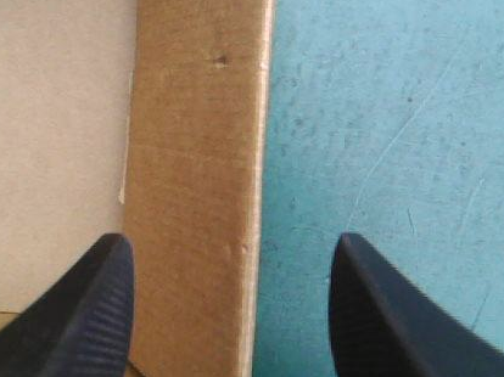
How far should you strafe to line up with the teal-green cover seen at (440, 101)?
Right: 9.9 cm.

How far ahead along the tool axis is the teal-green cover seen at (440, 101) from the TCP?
16.1 cm.

